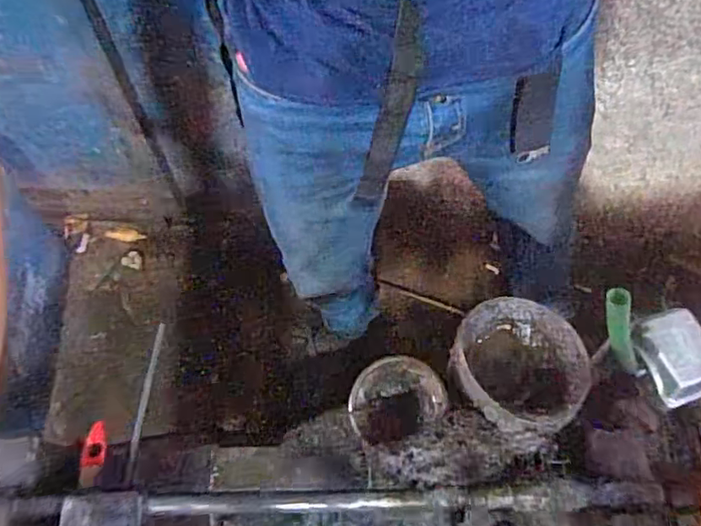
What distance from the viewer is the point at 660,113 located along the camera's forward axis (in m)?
1.004

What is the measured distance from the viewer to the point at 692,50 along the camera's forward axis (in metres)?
0.882

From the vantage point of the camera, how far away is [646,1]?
81.2cm

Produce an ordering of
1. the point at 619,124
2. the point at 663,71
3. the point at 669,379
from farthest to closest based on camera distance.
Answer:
the point at 619,124, the point at 663,71, the point at 669,379

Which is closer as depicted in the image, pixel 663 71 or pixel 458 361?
pixel 458 361

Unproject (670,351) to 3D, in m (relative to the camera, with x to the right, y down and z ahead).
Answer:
(0.296, 0.082, 0.543)

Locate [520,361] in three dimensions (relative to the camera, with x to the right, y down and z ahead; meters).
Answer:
(0.160, 0.093, 0.557)

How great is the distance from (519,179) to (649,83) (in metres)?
0.449

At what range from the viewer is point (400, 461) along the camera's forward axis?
47.7 cm

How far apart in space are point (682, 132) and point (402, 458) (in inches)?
34.82

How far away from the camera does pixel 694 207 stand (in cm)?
123.4

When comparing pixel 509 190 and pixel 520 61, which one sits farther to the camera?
pixel 509 190

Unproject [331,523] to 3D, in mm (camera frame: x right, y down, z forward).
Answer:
(-32, 433, 996)

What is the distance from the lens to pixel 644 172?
114.9cm

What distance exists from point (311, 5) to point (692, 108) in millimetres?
816

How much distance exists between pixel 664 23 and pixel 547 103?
45.3 centimetres

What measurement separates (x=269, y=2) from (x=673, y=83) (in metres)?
0.767

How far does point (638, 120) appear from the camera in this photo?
1.022 m

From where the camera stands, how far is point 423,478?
1.515 ft

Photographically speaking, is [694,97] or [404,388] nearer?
[404,388]

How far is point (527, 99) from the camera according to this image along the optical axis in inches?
21.31

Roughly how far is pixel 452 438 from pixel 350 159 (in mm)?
285

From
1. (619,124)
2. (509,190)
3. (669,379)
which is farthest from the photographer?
(619,124)
